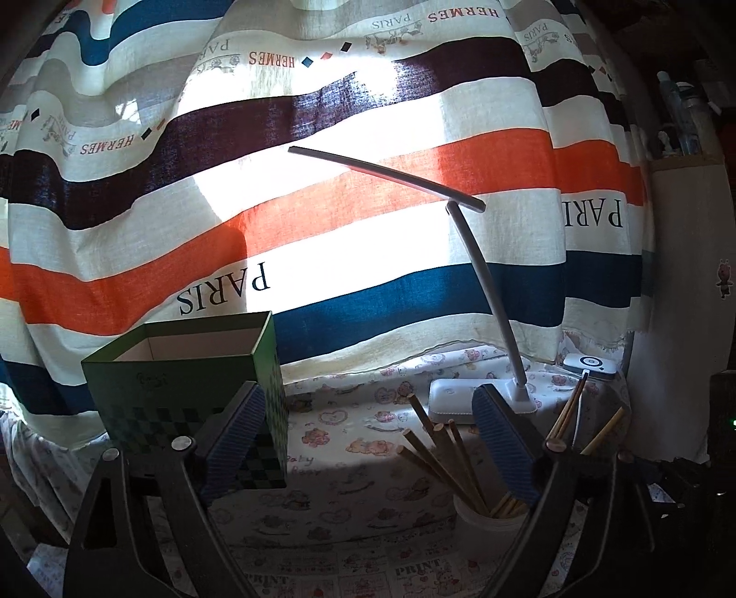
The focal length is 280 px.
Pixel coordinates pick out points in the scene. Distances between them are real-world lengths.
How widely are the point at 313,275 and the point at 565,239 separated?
28.8 cm

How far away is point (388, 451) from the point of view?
253 mm

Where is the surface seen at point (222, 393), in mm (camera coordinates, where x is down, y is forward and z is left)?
(61, 175, 102)

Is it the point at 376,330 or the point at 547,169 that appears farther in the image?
the point at 376,330

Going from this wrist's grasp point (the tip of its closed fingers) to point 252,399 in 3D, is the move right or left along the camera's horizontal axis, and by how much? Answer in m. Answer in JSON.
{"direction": "left", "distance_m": 0.041}

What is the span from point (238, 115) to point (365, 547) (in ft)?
1.64

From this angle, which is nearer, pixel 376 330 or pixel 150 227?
pixel 150 227

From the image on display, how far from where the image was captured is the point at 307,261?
1.065 ft

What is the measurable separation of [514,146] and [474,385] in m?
0.28

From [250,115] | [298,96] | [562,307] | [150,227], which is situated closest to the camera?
[150,227]

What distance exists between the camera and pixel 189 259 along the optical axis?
253 mm

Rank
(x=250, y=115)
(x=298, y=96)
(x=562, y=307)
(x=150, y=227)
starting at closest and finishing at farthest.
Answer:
(x=150, y=227), (x=250, y=115), (x=562, y=307), (x=298, y=96)

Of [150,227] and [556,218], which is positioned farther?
[556,218]

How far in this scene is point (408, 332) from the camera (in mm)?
355

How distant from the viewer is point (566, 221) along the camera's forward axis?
0.29 meters

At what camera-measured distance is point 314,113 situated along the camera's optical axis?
0.29 meters

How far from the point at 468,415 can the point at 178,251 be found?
13.67 inches

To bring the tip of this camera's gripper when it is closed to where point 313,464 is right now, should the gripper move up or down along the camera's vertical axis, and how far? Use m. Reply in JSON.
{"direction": "down", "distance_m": 0.115}

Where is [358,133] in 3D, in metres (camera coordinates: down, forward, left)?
(-0.201, 0.282, 0.009)

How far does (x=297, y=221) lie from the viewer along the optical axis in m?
0.32

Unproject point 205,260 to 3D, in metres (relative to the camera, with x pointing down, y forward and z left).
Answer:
(-0.052, 0.276, 0.179)

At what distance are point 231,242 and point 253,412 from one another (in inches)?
10.32

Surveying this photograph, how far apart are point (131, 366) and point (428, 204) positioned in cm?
33.1

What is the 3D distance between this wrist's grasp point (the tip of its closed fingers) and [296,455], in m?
0.18

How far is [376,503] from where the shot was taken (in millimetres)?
256

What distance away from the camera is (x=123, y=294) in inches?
8.23

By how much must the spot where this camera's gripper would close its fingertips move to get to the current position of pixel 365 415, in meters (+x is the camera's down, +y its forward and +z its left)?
(0.095, 0.191, 0.001)
